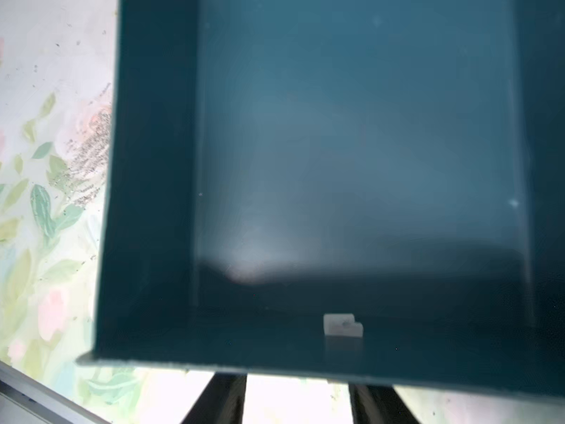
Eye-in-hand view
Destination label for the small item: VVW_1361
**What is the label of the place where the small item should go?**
VVW_1361

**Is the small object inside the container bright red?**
No, it's white.

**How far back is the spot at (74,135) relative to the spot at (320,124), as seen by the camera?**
My estimate is 14.6 cm.

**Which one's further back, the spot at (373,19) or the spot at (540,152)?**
It would be the spot at (373,19).

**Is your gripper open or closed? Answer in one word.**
Open

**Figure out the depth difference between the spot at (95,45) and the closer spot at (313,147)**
The gap is 16.8 cm.

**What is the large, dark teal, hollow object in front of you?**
It is an open, box-like container, possibly a drawer.

